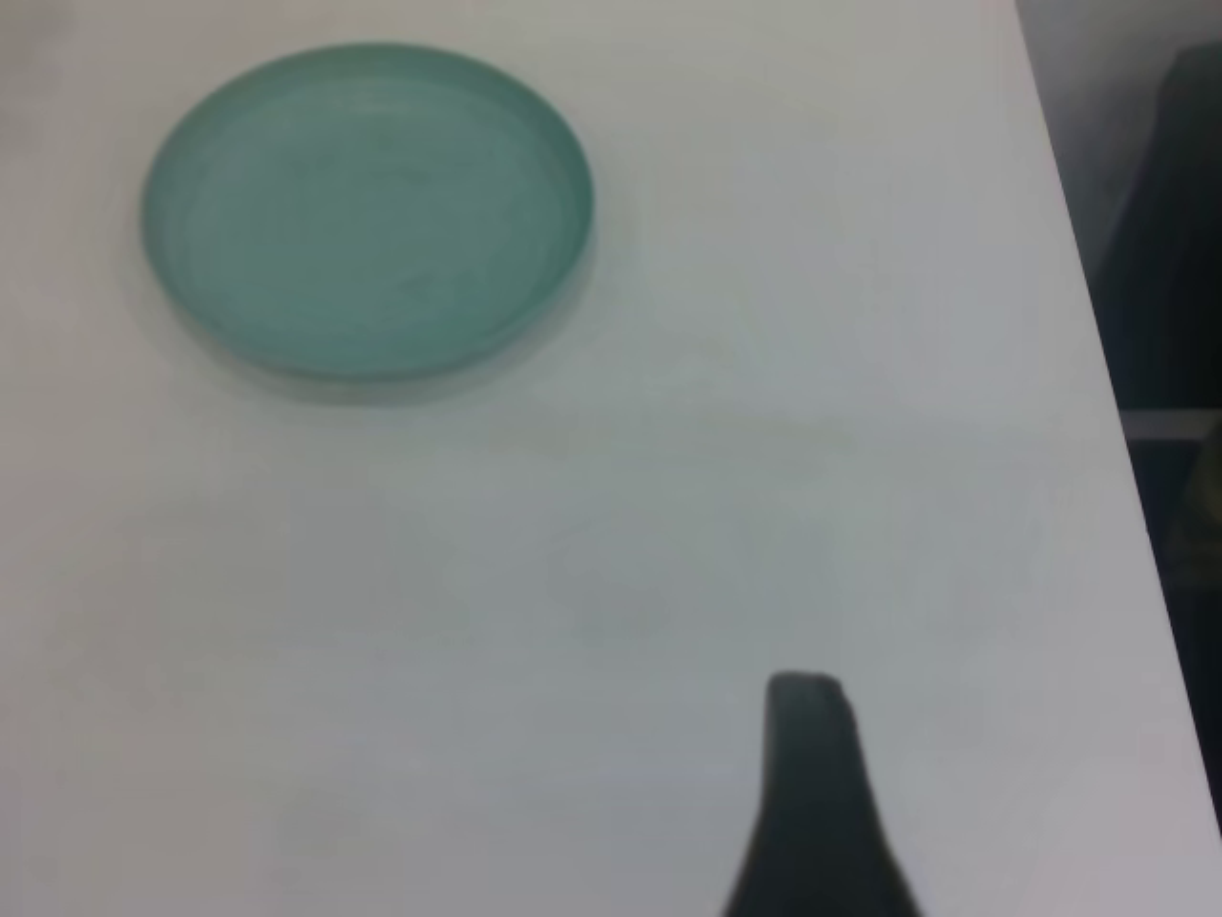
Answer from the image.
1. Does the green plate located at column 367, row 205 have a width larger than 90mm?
yes
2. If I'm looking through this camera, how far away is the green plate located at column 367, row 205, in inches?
22.1
